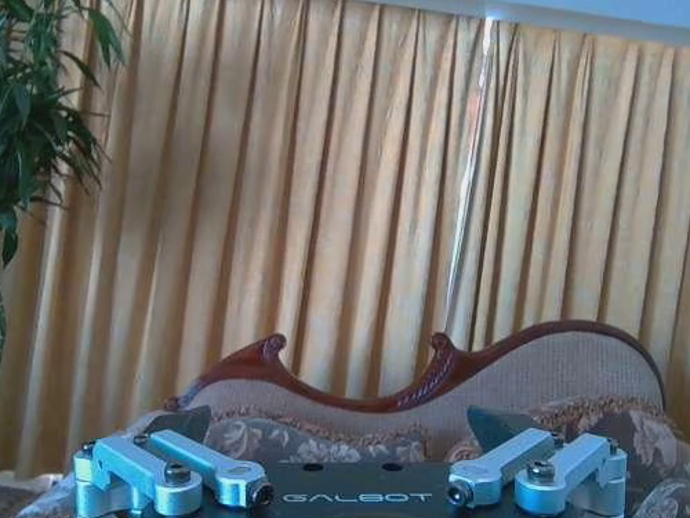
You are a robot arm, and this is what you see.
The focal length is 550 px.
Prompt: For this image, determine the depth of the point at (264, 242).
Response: 238 cm.

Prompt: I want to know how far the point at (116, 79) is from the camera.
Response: 236 cm.

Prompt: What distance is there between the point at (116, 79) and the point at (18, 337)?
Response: 120 cm.

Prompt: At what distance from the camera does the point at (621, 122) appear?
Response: 257 cm.

